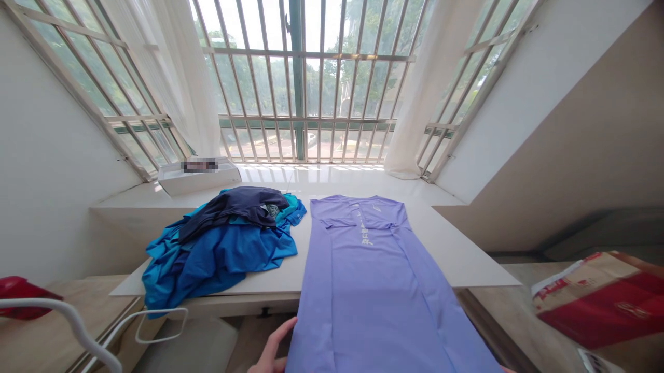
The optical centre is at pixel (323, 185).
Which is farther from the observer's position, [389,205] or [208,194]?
[208,194]

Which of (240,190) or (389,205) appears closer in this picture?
(240,190)

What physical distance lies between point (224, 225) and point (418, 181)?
1145mm

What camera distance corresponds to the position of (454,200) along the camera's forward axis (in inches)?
34.13

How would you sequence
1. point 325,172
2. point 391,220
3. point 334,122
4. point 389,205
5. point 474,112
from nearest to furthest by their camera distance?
point 391,220 < point 389,205 < point 474,112 < point 334,122 < point 325,172

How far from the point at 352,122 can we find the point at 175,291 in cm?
129.8

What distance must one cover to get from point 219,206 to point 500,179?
1.096 m

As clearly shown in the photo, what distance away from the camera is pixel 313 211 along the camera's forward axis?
0.607 meters

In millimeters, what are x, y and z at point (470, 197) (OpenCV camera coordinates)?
(723, 78, 788)

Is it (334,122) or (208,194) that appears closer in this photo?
(208,194)

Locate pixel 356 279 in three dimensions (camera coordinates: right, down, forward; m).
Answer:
(0.077, 0.286, 0.369)

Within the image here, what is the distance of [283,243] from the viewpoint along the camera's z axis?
1.494 ft

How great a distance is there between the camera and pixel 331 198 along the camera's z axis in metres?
0.701

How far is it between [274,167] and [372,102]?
955 mm

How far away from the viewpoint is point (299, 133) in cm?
121.4

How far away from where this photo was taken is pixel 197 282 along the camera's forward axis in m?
0.342

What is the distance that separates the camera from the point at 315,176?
4.668ft

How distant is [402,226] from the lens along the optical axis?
0.540 meters

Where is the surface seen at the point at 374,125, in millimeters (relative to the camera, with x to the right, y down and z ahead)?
(377, -582, 1178)

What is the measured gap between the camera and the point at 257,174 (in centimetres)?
142.9

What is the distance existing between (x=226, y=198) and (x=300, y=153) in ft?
3.125

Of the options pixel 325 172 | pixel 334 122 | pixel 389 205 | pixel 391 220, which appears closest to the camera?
pixel 391 220

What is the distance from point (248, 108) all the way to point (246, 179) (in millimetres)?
781
